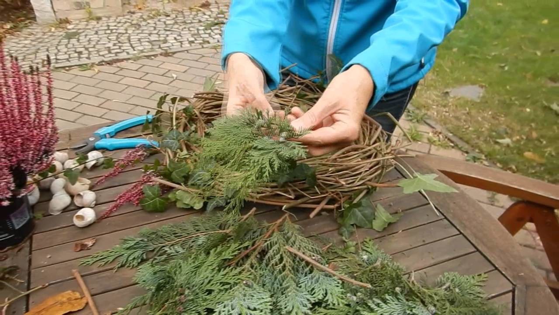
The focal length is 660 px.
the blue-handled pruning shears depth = 1.52 metres
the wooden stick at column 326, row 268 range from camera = 1.15 metres
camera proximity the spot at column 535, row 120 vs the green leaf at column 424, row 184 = the green leaf at column 424, row 184
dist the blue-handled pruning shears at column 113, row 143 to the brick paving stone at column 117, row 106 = 1.54 metres
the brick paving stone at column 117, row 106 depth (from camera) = 3.00 metres
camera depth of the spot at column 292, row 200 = 1.32 metres
